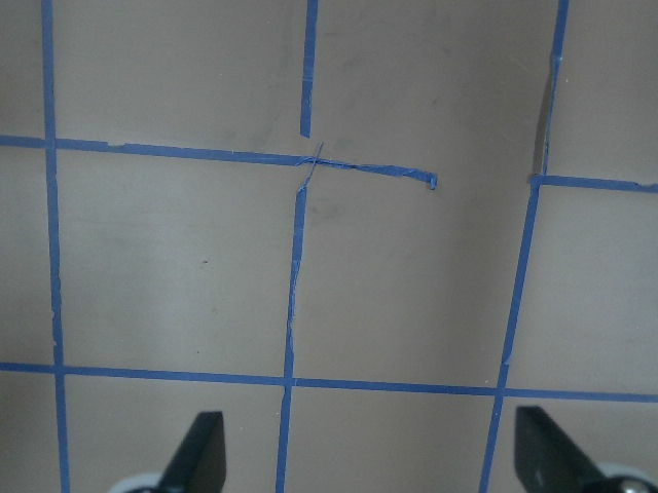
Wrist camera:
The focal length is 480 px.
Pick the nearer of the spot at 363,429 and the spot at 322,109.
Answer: Looking at the spot at 363,429 and the spot at 322,109, the camera sits closer to the spot at 322,109.
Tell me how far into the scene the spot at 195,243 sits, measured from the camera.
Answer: From where the picture was taken, the spot at 195,243 is about 48.8 cm away.
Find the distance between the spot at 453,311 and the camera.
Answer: The image puts the spot at 453,311 at a depth of 51.5 cm.
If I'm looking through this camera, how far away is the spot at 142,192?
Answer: Relative to the camera, the spot at 142,192 sits at a depth of 47.5 cm.
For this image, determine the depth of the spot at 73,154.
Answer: Looking through the camera, the spot at 73,154 is about 46.4 cm away.
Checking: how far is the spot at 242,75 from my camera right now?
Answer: The distance between the lens and the spot at 242,75 is 45.4 cm.
